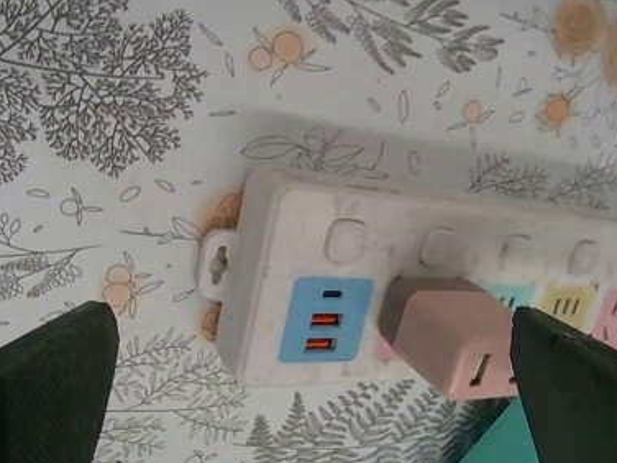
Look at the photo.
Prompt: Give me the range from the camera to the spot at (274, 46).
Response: 0.227 metres

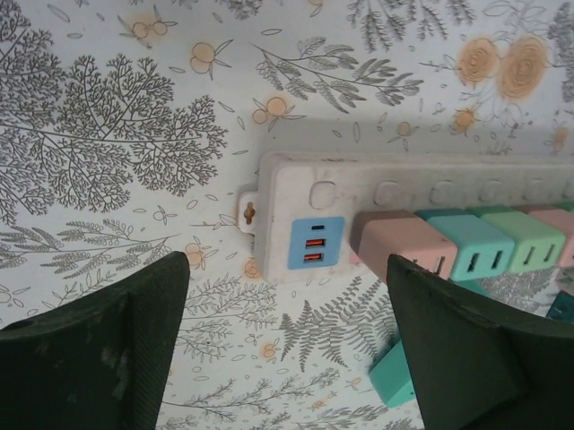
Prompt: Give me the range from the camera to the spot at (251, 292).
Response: 0.251 metres

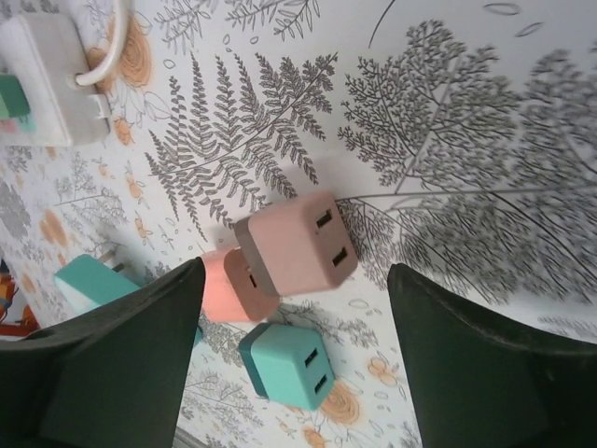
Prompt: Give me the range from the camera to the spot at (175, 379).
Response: 0.116 metres

